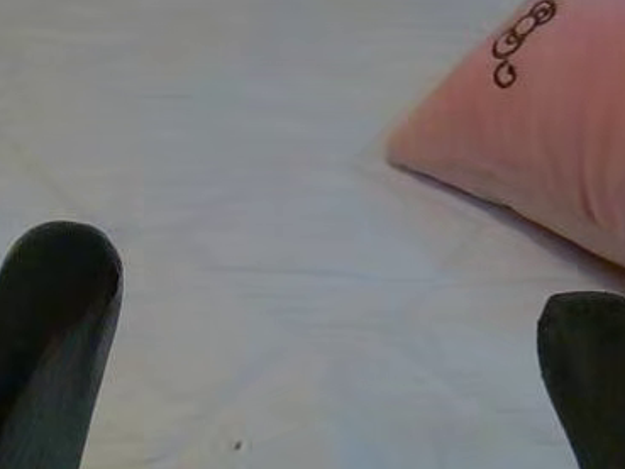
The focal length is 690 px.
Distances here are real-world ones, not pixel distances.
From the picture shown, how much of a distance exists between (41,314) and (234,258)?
10.09 inches

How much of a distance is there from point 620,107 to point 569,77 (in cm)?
2.6

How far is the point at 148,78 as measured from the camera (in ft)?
1.56

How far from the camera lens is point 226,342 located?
29.2 centimetres

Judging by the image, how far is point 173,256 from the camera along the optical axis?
0.33 metres

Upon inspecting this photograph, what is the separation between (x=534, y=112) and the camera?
1.023ft

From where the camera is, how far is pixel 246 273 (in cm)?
32.4

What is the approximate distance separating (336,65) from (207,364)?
0.883ft

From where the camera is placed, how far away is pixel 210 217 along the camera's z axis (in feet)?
1.17

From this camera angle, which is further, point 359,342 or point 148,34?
point 148,34

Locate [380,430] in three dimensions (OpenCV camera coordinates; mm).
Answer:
(25, 74, 262)

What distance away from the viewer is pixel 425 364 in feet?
0.94

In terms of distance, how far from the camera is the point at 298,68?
0.48 meters

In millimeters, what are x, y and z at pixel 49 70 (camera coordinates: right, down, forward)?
(-190, -119, 490)

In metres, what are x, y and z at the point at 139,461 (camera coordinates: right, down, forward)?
(-0.064, 0.084, 0.251)

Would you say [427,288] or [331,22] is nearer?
[427,288]

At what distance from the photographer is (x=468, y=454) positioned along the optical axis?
25.7 cm

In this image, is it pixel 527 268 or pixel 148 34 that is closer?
pixel 527 268

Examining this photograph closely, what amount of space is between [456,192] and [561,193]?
67 millimetres

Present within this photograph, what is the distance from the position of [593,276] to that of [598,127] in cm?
7.0

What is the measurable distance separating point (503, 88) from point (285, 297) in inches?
5.43

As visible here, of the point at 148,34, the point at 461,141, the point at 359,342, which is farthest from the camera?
the point at 148,34

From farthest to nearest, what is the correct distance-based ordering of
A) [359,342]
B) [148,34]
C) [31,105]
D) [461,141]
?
[148,34] > [31,105] > [461,141] > [359,342]
